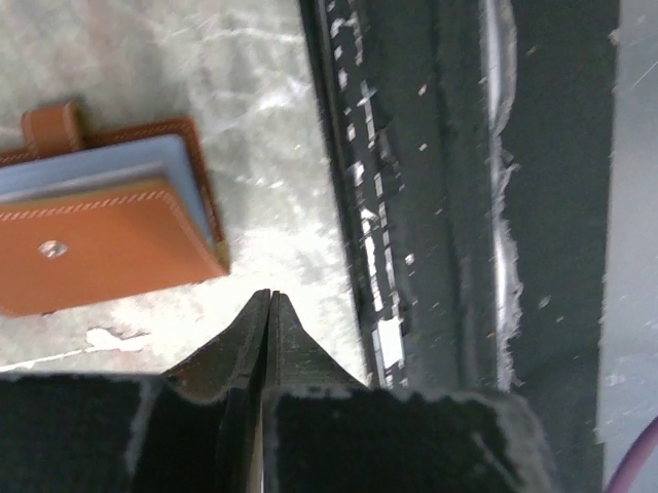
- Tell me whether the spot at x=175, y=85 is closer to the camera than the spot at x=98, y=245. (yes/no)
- No
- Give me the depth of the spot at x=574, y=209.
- 21.8 centimeters
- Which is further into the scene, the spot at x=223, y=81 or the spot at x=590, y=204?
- The spot at x=590, y=204
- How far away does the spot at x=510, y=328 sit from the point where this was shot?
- 23.8 centimeters
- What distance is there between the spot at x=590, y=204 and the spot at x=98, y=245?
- 21.6 centimeters
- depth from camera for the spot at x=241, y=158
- 19.3 centimeters
